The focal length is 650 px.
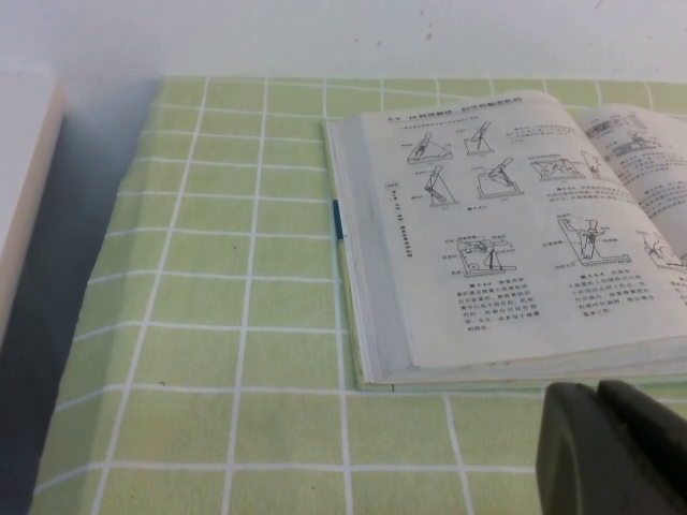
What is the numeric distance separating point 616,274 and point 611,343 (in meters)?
0.05

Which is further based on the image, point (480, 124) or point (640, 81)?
point (640, 81)

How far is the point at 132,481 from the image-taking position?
261mm

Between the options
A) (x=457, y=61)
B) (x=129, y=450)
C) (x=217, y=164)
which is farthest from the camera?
(x=457, y=61)

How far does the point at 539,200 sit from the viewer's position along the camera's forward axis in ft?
1.29

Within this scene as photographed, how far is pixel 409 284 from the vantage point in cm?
35.0

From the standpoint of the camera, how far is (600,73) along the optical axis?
1.949 feet

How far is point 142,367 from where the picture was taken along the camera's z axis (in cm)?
30.5

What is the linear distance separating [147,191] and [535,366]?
0.843 feet

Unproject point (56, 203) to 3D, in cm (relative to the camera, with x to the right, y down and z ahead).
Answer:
(-25.9, -5.9, 59.8)

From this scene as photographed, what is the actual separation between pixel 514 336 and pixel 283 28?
1.094ft

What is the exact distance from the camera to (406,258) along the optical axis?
0.37 meters

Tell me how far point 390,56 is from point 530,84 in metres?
0.13

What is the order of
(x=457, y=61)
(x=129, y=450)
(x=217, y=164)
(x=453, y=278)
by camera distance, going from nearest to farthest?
(x=129, y=450)
(x=453, y=278)
(x=217, y=164)
(x=457, y=61)

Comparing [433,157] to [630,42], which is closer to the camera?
[433,157]

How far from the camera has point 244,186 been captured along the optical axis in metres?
0.43

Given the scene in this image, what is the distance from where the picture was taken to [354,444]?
28.4cm

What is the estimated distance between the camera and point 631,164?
45.6 centimetres

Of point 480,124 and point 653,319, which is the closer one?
point 653,319

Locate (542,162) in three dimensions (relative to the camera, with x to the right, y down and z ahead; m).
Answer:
(0.132, -0.069, 0.425)

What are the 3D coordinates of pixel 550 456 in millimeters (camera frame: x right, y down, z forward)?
(35, 31, 108)

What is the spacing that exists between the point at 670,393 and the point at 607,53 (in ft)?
1.21

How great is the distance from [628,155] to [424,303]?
0.23 metres
